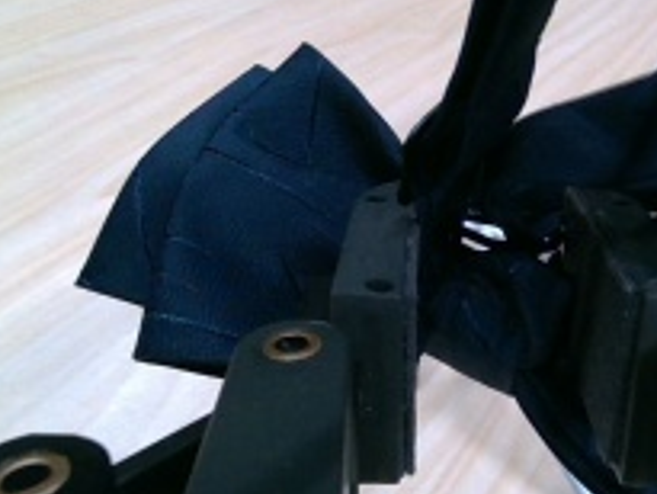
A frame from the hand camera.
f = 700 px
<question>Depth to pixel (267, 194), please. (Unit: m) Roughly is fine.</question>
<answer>0.12 meters</answer>
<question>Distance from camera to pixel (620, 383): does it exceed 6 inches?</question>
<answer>no</answer>
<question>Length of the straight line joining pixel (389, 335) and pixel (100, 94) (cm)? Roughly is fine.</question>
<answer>25 centimeters</answer>
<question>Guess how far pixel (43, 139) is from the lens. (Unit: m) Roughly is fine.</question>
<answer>0.28 meters</answer>
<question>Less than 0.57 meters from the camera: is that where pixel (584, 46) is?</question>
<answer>yes</answer>
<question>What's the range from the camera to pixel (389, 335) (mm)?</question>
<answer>80 millimeters</answer>
